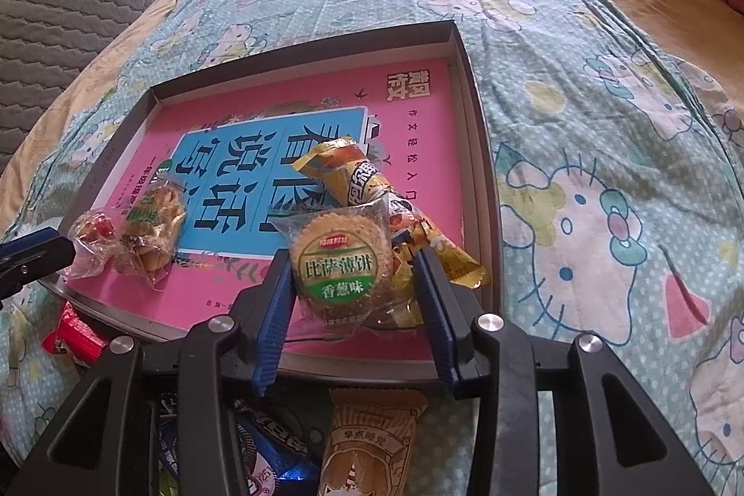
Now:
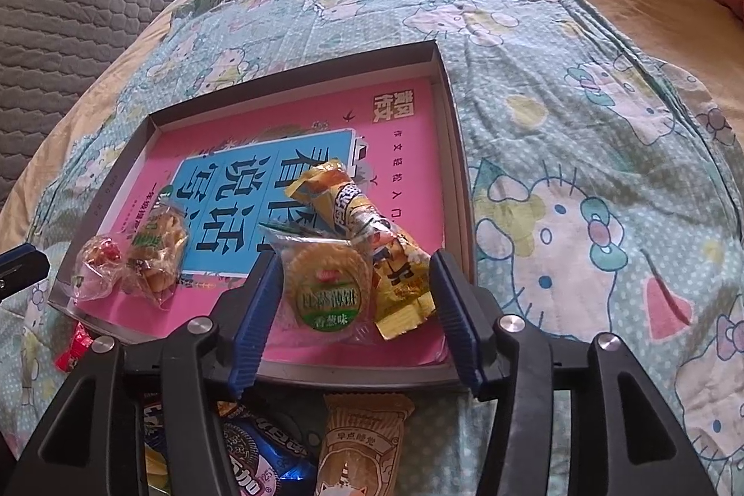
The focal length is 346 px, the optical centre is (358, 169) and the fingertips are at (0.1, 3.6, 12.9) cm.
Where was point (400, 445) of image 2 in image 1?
[411, 445]
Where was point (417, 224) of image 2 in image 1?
[434, 207]
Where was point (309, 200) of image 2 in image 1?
[320, 175]
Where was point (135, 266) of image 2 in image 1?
[129, 242]
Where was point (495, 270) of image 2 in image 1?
[515, 259]
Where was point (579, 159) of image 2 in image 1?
[599, 149]
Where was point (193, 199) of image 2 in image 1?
[193, 174]
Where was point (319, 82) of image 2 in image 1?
[330, 58]
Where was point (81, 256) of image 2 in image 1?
[73, 231]
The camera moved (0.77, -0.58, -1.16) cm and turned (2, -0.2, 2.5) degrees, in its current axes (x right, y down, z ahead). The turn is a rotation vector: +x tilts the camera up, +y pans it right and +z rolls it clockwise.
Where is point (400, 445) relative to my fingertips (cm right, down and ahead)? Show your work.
In image 1: (411, 445)
Lens distortion: too large to triangulate
Depth ~ 10.3 cm
Right of the camera ~ 1.7 cm
Down from the camera ~ 10.9 cm
Offset = (right, down, depth) - fingertips = (1.7, 10.9, 10.3) - (0.1, 3.6, 12.9) = (1.6, 7.3, -2.6) cm
Would closing now pinch that exact spot? no
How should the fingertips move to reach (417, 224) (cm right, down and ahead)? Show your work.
In image 1: (434, 207)
Lens distortion: small
With the camera's turn undone = (434, 207) rotated by (-2, 0.2, -2.5) degrees = (437, 216)
Shift in x = 437 - 417 = 20 px
Pixels from centre = 437 - 358 = 79 px
Depth = (focal length * move right - pixels from centre * move ahead) / shift = (346 * 0.77 - 79 * (-1.16)) / 20 = (266.42 - (-91.64)) / 20 = 358.06 / 20 = 17.9 cm
Right of the camera = (x - centre x) * depth / focal length = (417 - 358) * 17.9 / 346 = 3.1 cm
Down from the camera = (y - centre y) * depth / focal length = (224 - 169) * 17.9 / 346 = 2.8 cm
Offset = (right, down, depth) - fingertips = (3.1, 2.8, 17.9) - (0.1, 3.6, 12.9) = (3.0, -0.8, 5.0) cm
Would closing now pinch that exact spot? no
